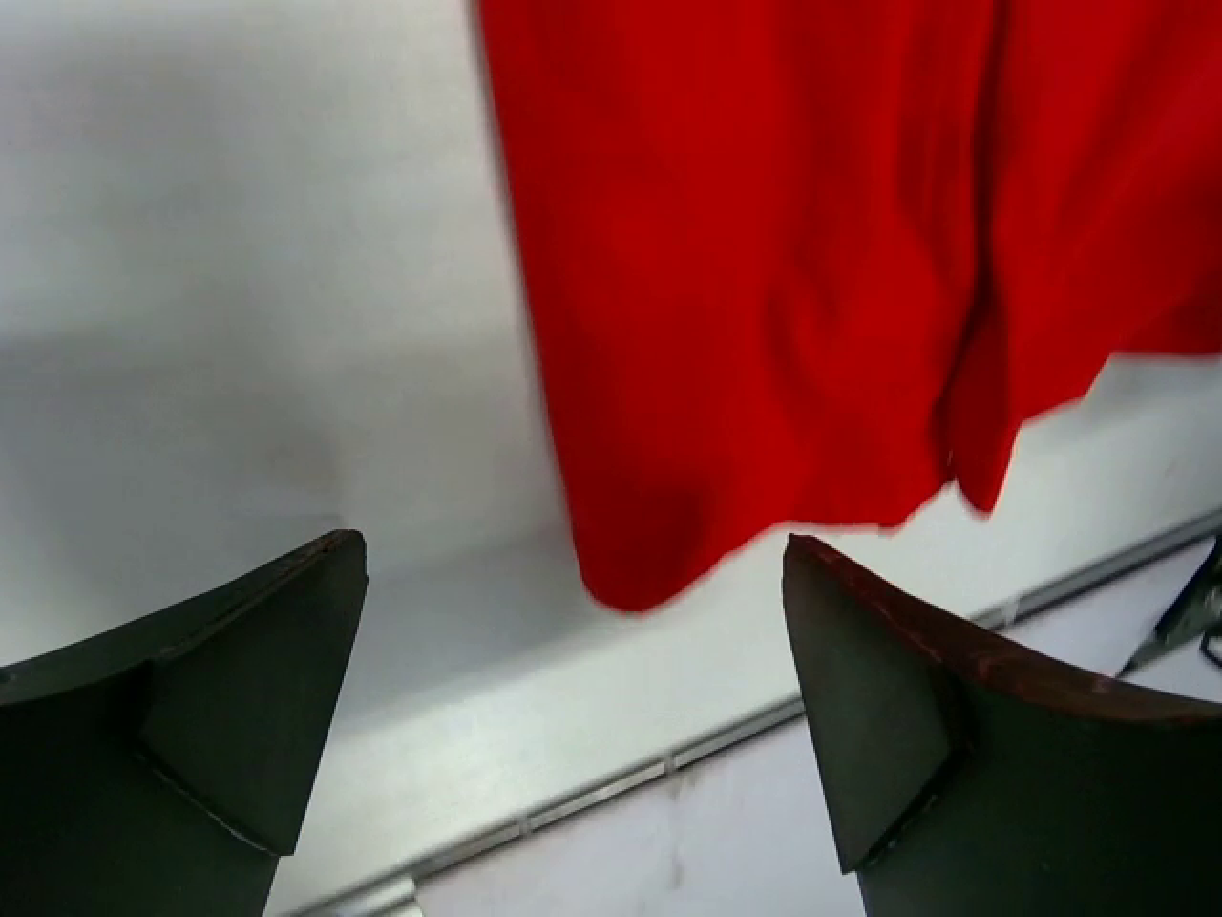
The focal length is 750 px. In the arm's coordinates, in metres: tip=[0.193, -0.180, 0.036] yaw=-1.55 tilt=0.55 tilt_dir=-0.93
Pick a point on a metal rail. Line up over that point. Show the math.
Metal rail: at (631, 776)
Where the gripper would land: (524, 487)
Offset right in the image ≈ 0.032 m
Offset up in the image ≈ -0.135 m
Image right, in the arm's axes = (cos(yaw), sin(yaw)) = (cos(-1.55), sin(-1.55)) = (0.021, -1.000)
Image up, in the arm's axes = (-sin(yaw), cos(yaw)) = (1.000, 0.021)
Move = offset right · image right + offset up · image up = 0.032 · (0.021, -1.000) + (-0.135) · (1.000, 0.021) = (-0.134, -0.035) m
Target = tip + move = (0.193, -0.180) + (-0.134, -0.035) = (0.059, -0.215) m
Distance to move = √((-0.134)² + (-0.035)²) = 0.138 m
Lined up before the move (within 0.02 m)? 0.138 ≥ 0.02, so no
